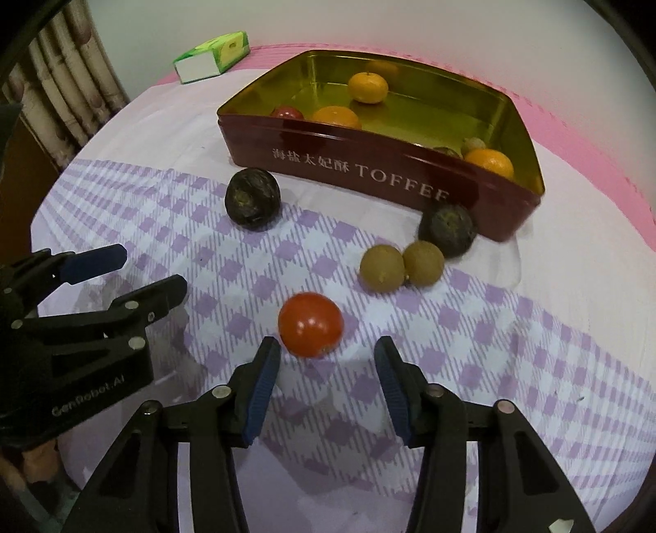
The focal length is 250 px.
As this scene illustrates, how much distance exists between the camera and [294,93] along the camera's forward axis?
0.23 metres

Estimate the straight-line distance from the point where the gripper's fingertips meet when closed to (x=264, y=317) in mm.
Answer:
40

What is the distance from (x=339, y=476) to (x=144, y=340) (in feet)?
0.36

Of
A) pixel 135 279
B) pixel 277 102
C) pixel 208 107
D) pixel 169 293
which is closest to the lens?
pixel 169 293

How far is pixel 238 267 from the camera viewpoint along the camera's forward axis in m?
0.15

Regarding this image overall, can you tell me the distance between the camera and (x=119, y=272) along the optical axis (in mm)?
154

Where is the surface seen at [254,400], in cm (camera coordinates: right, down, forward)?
(-2.5, 4.1, 7.8)

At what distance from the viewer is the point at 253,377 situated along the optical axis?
0.09 metres

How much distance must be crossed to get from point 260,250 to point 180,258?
6.0cm

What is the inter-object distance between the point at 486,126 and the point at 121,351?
1.145 ft

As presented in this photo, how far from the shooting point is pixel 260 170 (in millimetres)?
144

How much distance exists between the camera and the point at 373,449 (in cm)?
10.6

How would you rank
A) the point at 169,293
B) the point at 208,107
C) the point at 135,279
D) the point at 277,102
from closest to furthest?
the point at 169,293 < the point at 135,279 < the point at 277,102 < the point at 208,107

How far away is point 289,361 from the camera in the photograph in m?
0.13

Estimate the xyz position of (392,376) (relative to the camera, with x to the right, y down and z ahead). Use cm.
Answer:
(2.5, 3.7, 9.0)

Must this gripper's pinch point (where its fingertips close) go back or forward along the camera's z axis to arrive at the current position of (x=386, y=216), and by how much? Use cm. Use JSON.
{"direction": "forward", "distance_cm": 2.9}

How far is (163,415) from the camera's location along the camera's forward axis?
0.211 ft

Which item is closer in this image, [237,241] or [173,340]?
[173,340]

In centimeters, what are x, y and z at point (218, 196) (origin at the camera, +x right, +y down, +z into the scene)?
(-8.2, -6.4, 17.3)

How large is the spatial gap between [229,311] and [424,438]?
119mm

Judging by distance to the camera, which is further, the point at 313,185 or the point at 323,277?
the point at 313,185

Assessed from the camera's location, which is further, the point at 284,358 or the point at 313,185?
the point at 313,185

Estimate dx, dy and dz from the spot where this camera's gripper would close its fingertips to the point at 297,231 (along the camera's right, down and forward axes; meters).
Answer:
(-0.020, -0.067, 0.027)

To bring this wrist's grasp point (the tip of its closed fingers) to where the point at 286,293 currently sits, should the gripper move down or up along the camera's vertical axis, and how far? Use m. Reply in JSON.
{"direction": "up", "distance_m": 0.029}

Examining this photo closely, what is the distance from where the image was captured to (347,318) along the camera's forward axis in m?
0.13

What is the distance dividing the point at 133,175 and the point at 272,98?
0.569 ft

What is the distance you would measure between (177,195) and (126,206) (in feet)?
0.23
